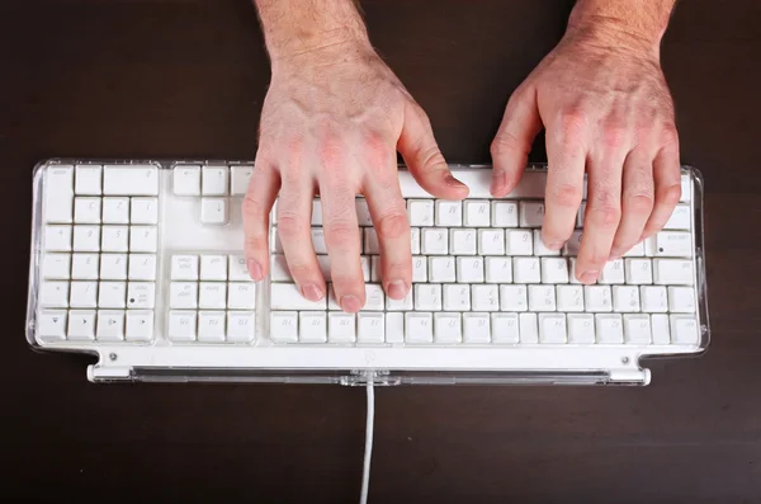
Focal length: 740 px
[request] Find the distance between the spot at pixel (420,57) and the camera. Reply in plain English.
[reply] Approximately 22.3 inches.
[request] What's the spatial distance between the clear plastic keyboard frame seen at (365,357) and the white keyboard seen at (448,328)? Reply in plain English.
[reply] Roughly 2.3 inches.
[request] What's the as-the-crow-flies distance from the computer keyboard key seen at (58,194) to the spot at pixel (358,65)? Reply in plain English.
[reply] About 8.7 inches.
[request] The space bar seen at (481,184) is how far from the camera? Reply in plain English.
[reply] Roughly 20.0 inches from the viewpoint.
[request] How far back from the lens is the computer keyboard key seen at (58,194)? Reply in plain English.
[reply] Its depth is about 19.7 inches.
[request] The clear plastic keyboard frame seen at (365,357) — depth? Reply in plain English.
[reply] That's 19.5 inches.
[request] quick q: the spot at pixel (467,307) under 26 inches from the cam? True or false?
[reply] true
[request] Is the white keyboard seen at (448,328) in excess of 10 inches from the lens? True or false?
[reply] true
